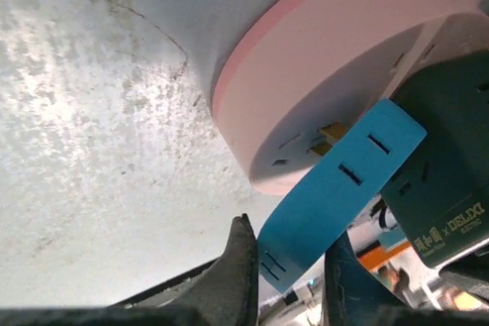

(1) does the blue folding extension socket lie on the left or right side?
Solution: right
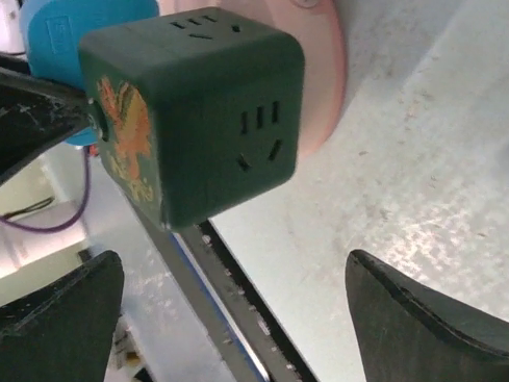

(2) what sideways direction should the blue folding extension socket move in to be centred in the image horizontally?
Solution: right
